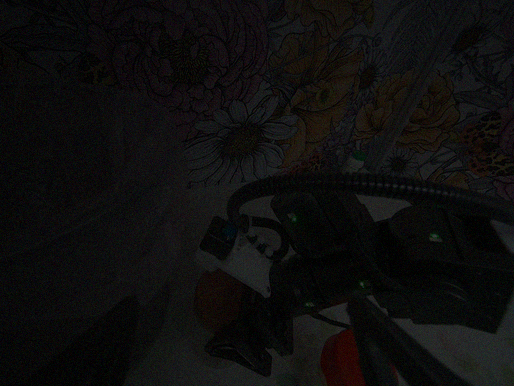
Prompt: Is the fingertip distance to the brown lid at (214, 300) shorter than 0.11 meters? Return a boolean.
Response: false

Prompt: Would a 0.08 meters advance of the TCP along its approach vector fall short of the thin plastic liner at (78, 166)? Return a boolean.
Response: true

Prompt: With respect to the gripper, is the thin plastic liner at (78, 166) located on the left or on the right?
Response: left

